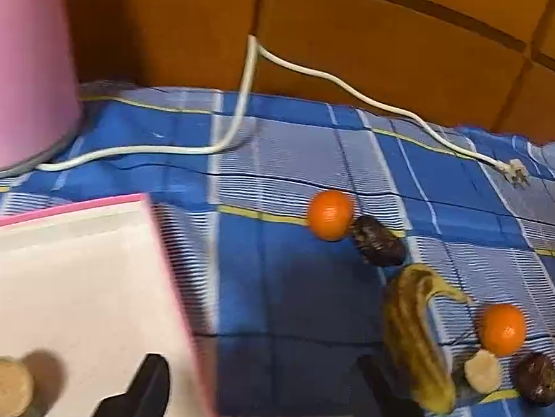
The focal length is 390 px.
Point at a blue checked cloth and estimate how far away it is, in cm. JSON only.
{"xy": [283, 307], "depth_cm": 25.7}
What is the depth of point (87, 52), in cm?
40.0
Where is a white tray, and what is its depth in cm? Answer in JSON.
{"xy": [75, 284], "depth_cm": 23.7}
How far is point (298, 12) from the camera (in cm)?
39.2
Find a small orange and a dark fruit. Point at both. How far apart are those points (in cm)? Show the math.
Small orange: pixel (329, 215), depth ~ 28.7 cm
Dark fruit: pixel (375, 241), depth ~ 28.0 cm
Gap across the image ~ 3.9 cm
Depth gap = 28.7 - 28.0 = 0.7 cm
Distance = sqrt(gap across the image**2 + depth gap**2) = sqrt(3.9**2 + 0.7**2) = 4.0 cm
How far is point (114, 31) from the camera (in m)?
0.386
